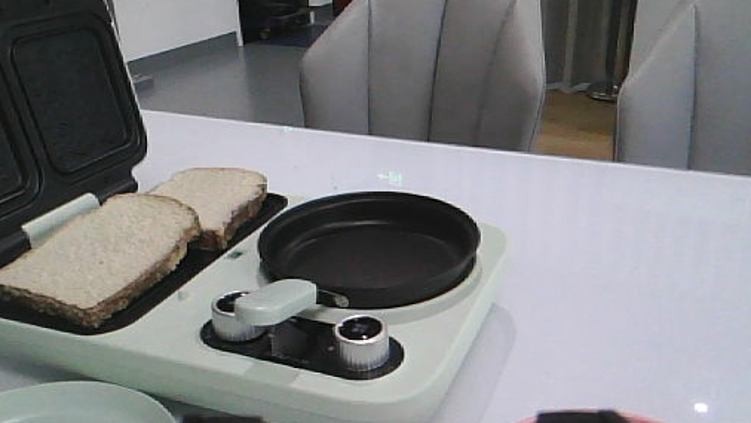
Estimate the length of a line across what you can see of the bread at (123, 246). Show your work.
True size ≈ 13.4 cm
Endpoints: (32, 308), (185, 206)
Apparent size = √((185 − 32)² + (308 − 206)²) = 184 px
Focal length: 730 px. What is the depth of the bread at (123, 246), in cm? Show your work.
Distance from the camera = focal length × true size / apparent size = 730 × 13.4 / 184 = 53.2 cm
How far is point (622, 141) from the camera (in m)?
1.19
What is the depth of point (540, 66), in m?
1.24
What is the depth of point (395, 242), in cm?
58.0
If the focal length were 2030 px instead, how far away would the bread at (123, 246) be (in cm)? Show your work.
Distance from the camera = focal length × true size / apparent size = 2030 × 13.4 / 184 = 147.8 cm
